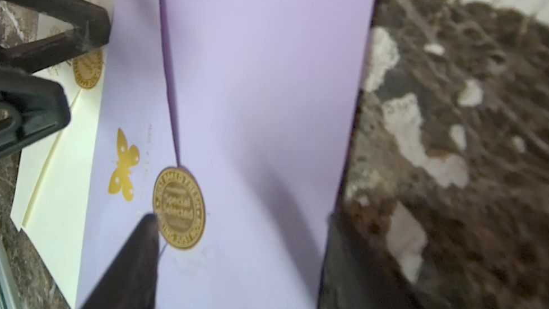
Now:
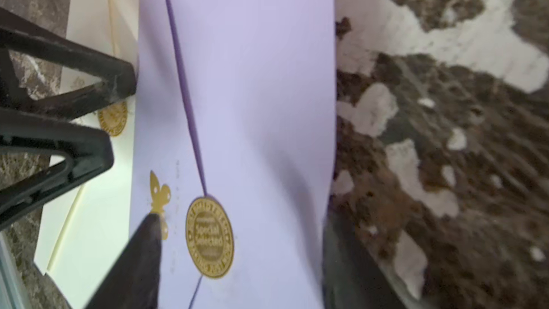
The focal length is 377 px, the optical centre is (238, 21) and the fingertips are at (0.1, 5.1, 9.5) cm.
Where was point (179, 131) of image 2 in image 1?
[156, 90]
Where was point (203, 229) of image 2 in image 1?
[172, 199]
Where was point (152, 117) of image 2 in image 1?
[129, 70]
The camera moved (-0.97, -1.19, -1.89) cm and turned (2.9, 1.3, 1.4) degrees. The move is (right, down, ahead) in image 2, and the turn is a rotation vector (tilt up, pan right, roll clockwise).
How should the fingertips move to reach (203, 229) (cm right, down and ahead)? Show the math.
In image 1: (172, 199)
Lens distortion: small
Without the rotation = (172, 199) rotated by (-2.9, -1.3, -1.4) degrees = (166, 225)
Disparity in x = 166 - 203 = -37 px
Pixels from centre = 166 - 238 = -72 px
Depth = (focal length * move right - pixels from centre * move ahead) / disparity = (377 * (-0.97) - (-72) * (-1.89)) / (-37) = (-365.69 - 136.08) / (-37) = -501.77 / (-37) = 13.6 cm
Right of the camera: about -1.3 cm
Down from the camera: about 7.0 cm
Offset = (right, down, depth) - fingertips = (-1.3, 7.0, 13.6) - (0.1, 5.1, 9.5) = (-1.4, 1.9, 4.1) cm
Between the fingers? no
